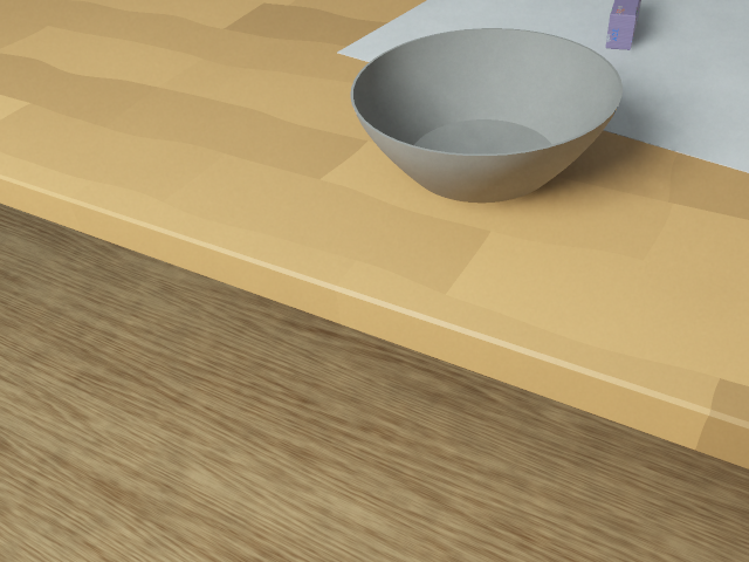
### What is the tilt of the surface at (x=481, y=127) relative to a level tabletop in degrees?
0

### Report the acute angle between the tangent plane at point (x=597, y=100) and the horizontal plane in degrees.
61

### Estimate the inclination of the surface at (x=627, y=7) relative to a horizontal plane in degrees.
0

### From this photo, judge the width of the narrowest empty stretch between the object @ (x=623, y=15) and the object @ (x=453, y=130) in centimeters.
11.0

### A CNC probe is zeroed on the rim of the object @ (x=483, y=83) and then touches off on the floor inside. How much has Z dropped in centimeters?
5.1

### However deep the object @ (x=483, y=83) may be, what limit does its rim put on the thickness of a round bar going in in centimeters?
15.6

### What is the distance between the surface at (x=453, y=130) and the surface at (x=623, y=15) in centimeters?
17.7

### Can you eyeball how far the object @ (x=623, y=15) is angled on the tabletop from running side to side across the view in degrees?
70

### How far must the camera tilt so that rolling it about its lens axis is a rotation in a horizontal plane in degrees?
48

